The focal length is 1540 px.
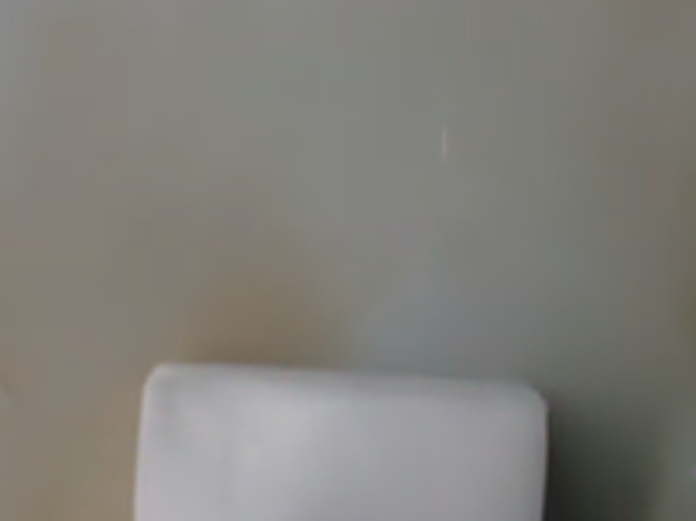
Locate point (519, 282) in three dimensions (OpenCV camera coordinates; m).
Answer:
(0.032, 0.004, 0.287)

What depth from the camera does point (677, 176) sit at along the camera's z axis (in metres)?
0.288

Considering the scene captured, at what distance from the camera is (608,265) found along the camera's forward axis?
0.942 ft

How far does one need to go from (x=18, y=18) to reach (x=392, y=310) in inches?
3.44

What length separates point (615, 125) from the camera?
28.7 cm

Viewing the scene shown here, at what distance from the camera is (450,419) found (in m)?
0.278

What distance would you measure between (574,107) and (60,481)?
0.117m

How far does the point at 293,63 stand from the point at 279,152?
0.017m

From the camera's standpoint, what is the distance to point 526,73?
0.287 m

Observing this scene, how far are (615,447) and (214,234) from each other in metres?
0.084

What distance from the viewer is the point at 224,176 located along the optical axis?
0.285 m

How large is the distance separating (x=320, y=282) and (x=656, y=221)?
0.063 m

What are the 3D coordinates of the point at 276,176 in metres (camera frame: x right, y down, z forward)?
(-0.013, -0.016, 0.285)

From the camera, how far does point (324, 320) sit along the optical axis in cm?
28.6

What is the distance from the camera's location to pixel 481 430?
0.278 meters

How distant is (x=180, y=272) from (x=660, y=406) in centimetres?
9.2

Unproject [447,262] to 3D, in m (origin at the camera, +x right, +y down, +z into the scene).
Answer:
(0.018, 0.000, 0.286)

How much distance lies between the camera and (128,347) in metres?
0.285
